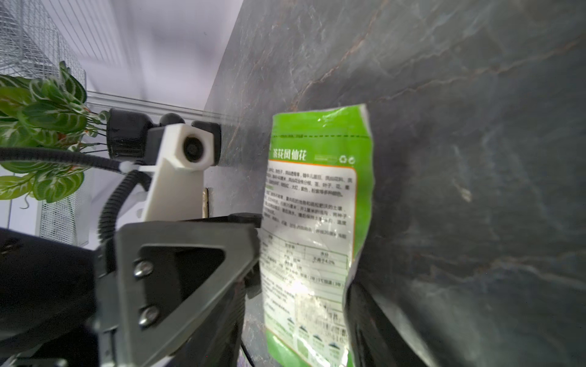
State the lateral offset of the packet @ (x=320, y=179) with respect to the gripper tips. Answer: right by 0.4 inches
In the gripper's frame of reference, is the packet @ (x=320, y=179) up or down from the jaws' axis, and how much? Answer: up by 1.9 inches
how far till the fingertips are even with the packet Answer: 0.6 inches
